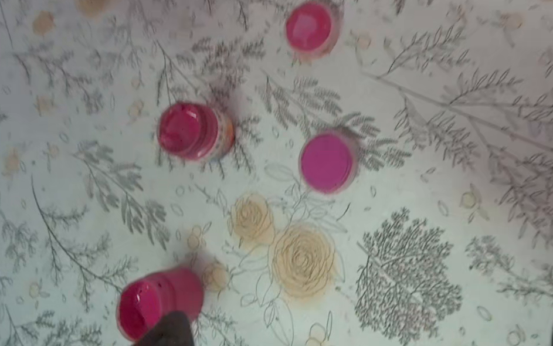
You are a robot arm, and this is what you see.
Q1. Give me the range from the camera to the spot at (173,345). Measure in millimeters. Format: JSON
A1. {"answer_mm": 102}

Q2. How far is the spot at (392,74) from the spot at (173,345) (millimeters)? Format: JSON
A2. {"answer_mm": 172}

Q3. What's farther from the viewpoint: the spot at (392,74) or the spot at (505,71)? Format: JSON
A3. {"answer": "spot at (392,74)"}

Q4. how far the spot at (233,263) from the spot at (177,211)
Measure in millimeters. Format: JSON
A4. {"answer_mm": 51}

Q5. What is the distance between the camera and the spot at (233,263) (millimeters)? Format: JSON
A5. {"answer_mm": 259}

Q6. How far off is the spot at (152,179) from the spot at (505,71) (millimeters)? Format: JSON
A6. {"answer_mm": 233}

